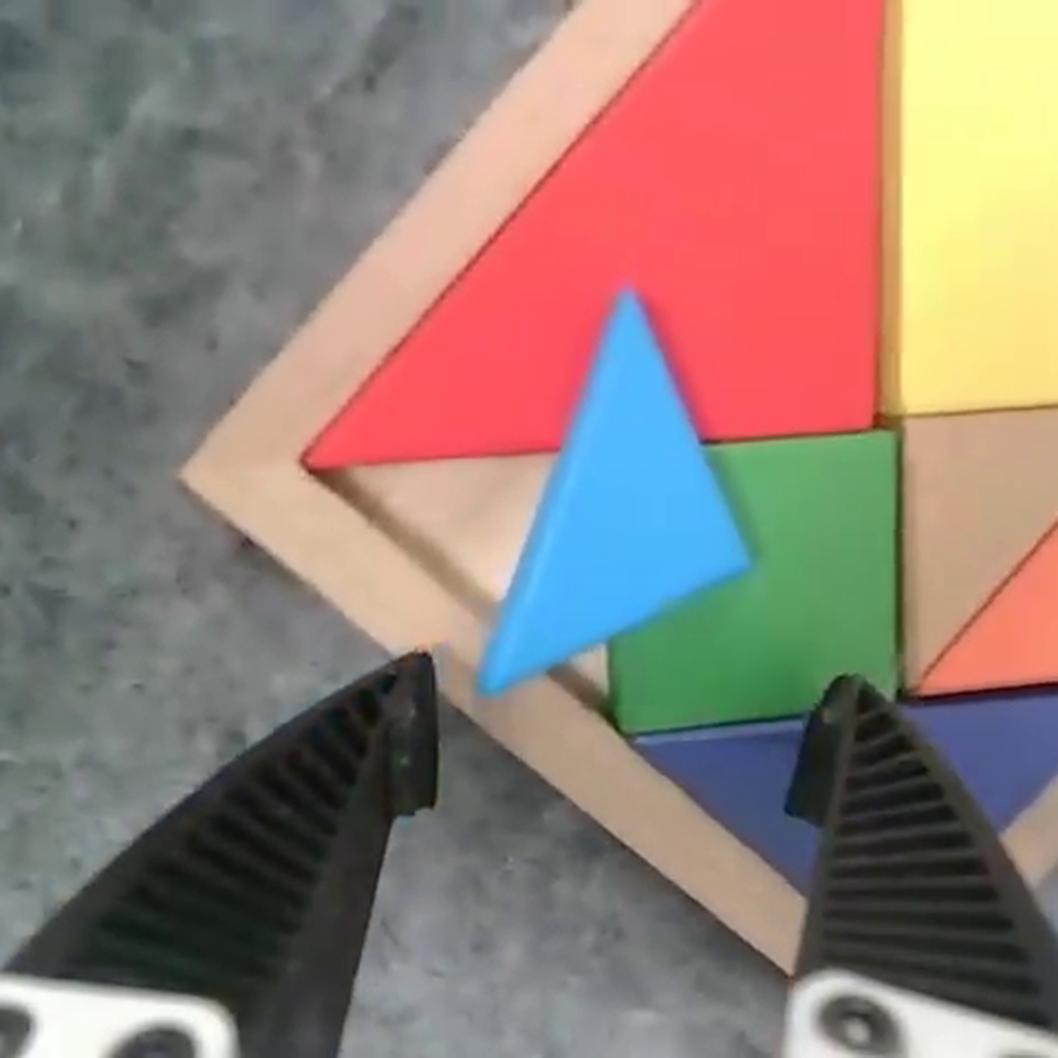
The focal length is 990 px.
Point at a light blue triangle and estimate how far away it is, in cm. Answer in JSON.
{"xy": [618, 508], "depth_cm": 11.9}
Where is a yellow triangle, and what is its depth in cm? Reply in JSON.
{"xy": [1037, 199], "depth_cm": 12.0}
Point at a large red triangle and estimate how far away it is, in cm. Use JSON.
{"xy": [706, 265], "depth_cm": 11.9}
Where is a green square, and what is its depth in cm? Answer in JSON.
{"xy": [772, 583], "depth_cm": 12.5}
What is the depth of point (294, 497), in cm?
11.9
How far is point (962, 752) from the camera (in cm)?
13.1
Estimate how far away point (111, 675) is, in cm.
12.8
